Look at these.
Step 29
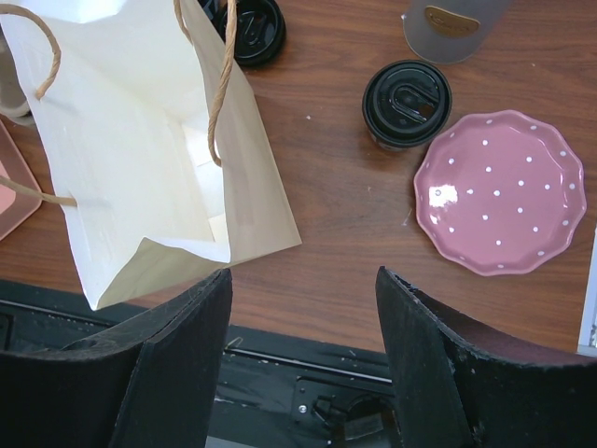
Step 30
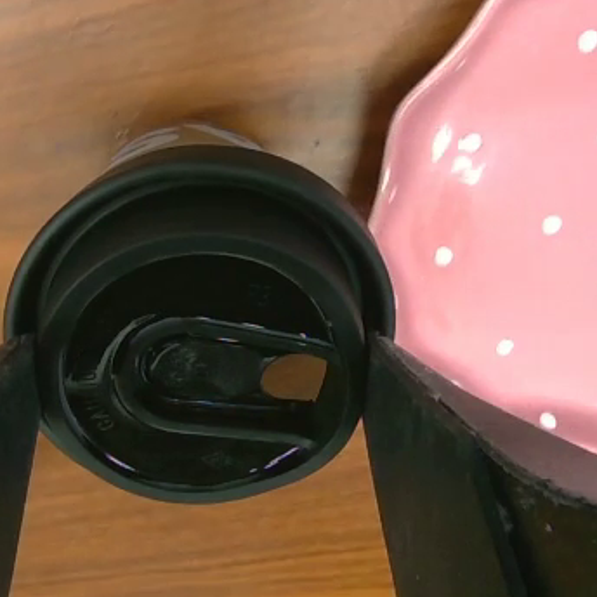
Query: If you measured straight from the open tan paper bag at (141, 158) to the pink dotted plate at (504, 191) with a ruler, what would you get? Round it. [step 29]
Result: 0.41 m
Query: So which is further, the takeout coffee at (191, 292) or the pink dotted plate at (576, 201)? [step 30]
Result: The pink dotted plate
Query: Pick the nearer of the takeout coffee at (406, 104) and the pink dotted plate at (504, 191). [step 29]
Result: The takeout coffee
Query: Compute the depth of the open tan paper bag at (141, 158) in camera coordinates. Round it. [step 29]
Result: 0.35 m
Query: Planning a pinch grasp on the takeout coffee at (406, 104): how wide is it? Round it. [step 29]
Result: 0.09 m
